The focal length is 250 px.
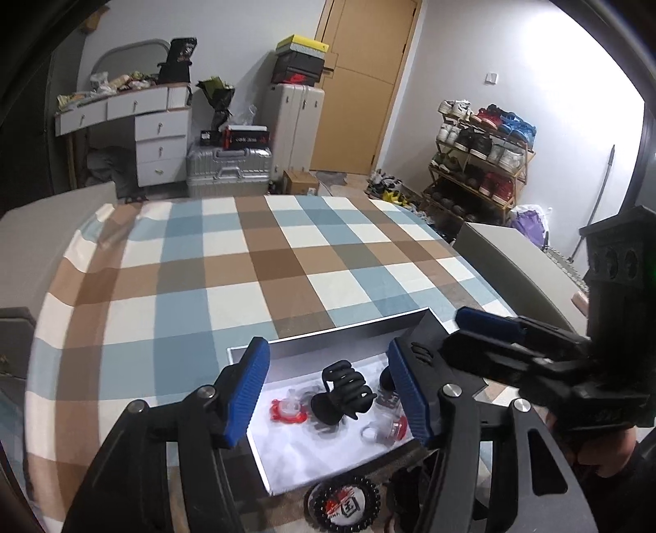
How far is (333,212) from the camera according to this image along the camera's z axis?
0.493m

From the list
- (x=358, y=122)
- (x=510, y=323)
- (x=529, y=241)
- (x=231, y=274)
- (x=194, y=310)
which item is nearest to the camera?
(x=510, y=323)

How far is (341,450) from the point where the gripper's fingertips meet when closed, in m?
0.106

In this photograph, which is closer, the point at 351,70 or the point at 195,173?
the point at 195,173

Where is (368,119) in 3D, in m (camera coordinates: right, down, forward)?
(0.370, -1.507, 1.995)

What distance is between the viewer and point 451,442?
1.98 inches

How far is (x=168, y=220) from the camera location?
0.359 metres

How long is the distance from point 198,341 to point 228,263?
12.5cm

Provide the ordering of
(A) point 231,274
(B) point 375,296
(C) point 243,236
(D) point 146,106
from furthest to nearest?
(D) point 146,106
(C) point 243,236
(B) point 375,296
(A) point 231,274

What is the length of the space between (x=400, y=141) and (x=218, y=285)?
2396mm

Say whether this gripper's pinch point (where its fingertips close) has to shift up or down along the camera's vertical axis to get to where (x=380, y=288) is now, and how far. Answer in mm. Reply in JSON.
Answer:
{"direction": "up", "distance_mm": 24}

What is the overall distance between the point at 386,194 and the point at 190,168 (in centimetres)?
130.7

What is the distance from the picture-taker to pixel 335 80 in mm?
1627

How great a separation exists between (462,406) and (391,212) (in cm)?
55.6

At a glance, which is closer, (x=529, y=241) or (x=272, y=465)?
(x=272, y=465)

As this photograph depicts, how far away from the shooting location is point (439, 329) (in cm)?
21.4

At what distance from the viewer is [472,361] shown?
0.320 ft

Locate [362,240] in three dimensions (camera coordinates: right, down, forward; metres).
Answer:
(0.058, -0.069, 0.430)

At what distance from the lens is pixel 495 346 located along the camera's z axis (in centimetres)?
9.3

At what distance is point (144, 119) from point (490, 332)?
1675 mm

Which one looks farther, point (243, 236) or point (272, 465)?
point (243, 236)

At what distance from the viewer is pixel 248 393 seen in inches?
3.24

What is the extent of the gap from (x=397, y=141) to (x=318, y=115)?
3.628 feet

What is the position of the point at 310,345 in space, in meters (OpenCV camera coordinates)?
(-0.013, 0.049, 0.186)

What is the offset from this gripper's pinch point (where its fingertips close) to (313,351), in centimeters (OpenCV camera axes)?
(-1.1, 2.1, 6.1)

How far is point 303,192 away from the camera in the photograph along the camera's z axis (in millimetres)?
1414

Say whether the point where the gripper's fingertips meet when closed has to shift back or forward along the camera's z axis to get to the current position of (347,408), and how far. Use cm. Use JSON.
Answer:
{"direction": "forward", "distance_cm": 3.1}
